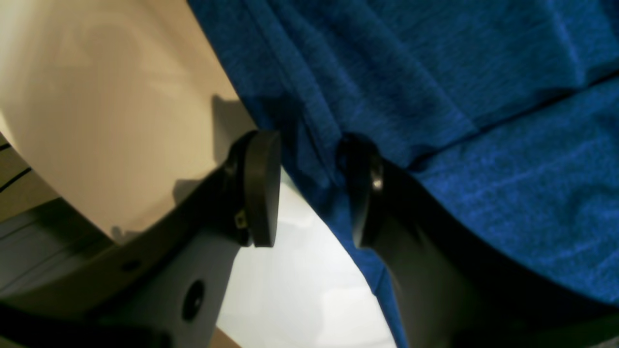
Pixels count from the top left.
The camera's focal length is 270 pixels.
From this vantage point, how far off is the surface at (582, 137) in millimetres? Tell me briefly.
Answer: Roughly 113 mm from the viewpoint.
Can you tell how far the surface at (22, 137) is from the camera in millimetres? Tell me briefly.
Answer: It's 133 mm away.
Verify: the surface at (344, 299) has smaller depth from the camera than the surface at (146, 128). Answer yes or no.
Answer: no
